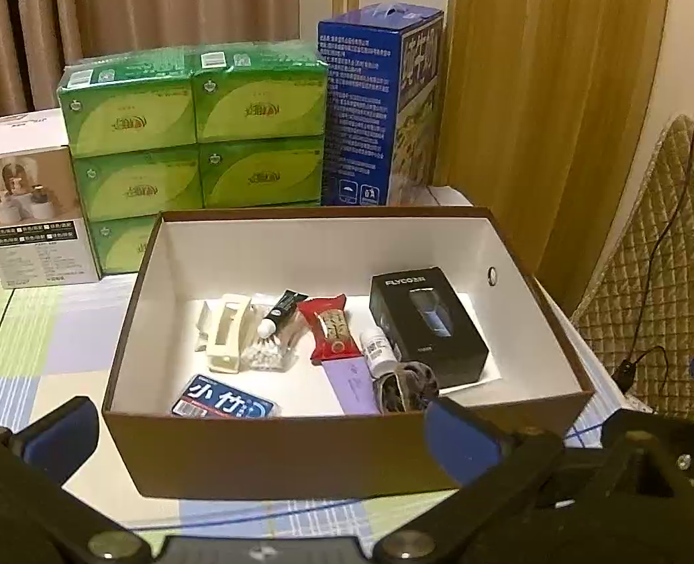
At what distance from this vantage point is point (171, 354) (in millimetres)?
476

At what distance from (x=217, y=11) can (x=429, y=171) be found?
2.593 ft

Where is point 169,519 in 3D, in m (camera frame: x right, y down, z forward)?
(-0.135, 0.191, 0.350)

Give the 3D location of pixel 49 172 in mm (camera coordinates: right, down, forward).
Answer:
(-308, -118, 451)

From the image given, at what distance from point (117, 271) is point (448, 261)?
0.393m

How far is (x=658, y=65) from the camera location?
806 mm

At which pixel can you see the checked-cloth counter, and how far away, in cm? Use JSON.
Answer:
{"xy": [31, 337], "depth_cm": 47.5}

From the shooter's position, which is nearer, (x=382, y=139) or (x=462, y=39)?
(x=382, y=139)

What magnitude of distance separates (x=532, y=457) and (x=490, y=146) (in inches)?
31.07

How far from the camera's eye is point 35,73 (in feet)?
3.548

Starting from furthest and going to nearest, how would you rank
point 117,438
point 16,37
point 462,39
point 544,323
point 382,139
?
point 16,37 → point 462,39 → point 382,139 → point 544,323 → point 117,438

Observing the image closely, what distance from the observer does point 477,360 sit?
46.4 centimetres

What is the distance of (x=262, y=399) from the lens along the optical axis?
0.417 meters

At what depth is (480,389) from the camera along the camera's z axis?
0.478m

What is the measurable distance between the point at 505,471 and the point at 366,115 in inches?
19.51

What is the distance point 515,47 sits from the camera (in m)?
0.698

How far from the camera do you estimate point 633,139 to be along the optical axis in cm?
91.1

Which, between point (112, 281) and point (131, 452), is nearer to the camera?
point (131, 452)
